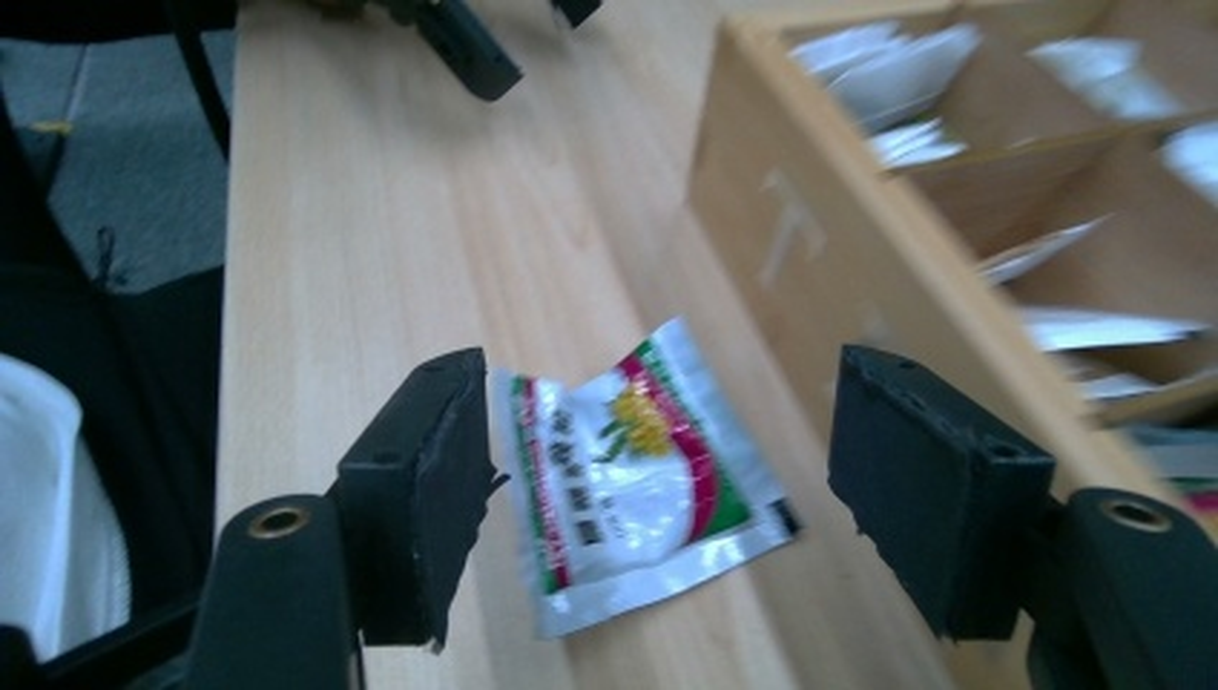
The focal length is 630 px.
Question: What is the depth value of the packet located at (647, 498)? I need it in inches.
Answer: 6.7 inches

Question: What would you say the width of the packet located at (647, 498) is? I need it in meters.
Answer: 0.068 meters

